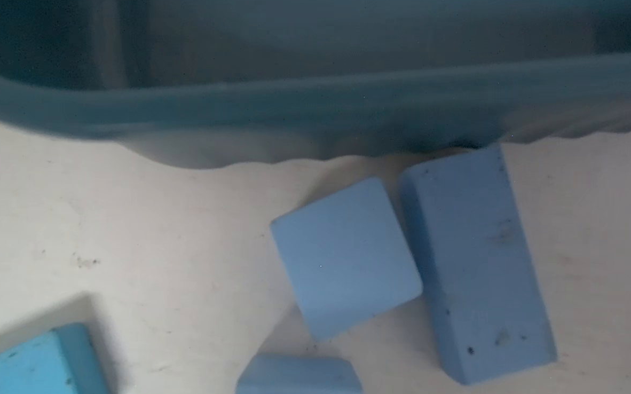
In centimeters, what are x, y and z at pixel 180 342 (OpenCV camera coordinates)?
(-4.2, 4.3, 10.8)

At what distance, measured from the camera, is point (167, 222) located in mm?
113

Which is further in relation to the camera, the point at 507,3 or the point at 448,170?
the point at 507,3

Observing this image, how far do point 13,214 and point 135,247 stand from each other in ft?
0.130

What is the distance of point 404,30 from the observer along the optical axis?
0.420 ft

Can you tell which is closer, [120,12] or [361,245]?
[361,245]

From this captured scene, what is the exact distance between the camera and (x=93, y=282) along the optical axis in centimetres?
10.8

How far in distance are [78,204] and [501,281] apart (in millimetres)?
130

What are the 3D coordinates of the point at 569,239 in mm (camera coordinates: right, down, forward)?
(83, 14, 121)

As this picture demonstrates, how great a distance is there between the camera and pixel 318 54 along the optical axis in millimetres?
125

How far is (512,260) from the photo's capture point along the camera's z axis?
0.343ft

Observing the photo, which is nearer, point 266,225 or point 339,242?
point 339,242

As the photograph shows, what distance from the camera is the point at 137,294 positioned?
0.109 metres

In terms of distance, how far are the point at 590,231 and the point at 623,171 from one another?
2.3cm

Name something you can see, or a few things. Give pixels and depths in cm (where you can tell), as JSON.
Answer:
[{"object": "oblong blue brick", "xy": [477, 270], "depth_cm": 10.4}, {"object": "white worktop", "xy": [9, 225], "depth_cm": 10.9}, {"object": "teal bin", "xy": [286, 97]}]

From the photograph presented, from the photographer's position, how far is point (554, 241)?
121 mm

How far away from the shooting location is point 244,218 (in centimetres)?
11.6

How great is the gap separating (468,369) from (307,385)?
48 millimetres
